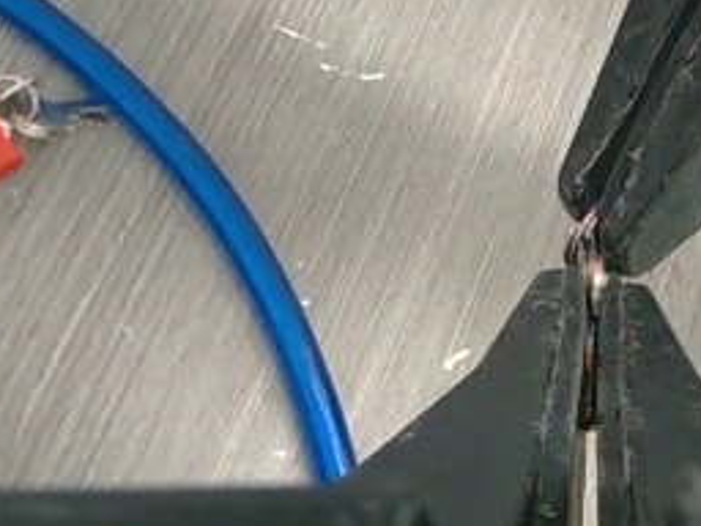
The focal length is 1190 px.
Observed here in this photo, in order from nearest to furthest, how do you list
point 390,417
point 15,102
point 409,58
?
point 15,102
point 390,417
point 409,58

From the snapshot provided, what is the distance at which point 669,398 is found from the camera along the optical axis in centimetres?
9.7

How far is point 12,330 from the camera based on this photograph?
349mm

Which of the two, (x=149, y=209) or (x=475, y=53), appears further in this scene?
(x=475, y=53)

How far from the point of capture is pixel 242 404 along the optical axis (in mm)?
362

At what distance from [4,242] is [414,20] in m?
0.145

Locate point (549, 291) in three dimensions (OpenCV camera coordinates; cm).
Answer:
(2.3, 0.3, 13.4)

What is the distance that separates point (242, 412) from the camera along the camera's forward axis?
362 millimetres

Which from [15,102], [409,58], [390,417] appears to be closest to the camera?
[15,102]

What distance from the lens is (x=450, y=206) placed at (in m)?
0.392

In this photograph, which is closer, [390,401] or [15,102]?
[15,102]

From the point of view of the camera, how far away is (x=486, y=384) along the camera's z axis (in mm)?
105

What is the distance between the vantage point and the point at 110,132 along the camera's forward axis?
0.366m

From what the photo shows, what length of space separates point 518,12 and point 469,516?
357 millimetres

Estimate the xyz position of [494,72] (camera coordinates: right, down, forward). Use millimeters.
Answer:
(50, -66, 406)

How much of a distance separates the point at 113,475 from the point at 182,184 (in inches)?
3.30

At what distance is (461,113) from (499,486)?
32.6 cm

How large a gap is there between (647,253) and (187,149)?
235mm

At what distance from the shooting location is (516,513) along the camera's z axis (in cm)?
7.6

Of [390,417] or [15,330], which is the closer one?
[15,330]

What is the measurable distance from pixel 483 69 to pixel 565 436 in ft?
1.063

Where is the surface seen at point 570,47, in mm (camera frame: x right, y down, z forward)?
(79, -77, 417)

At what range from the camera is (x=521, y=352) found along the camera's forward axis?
0.374 ft
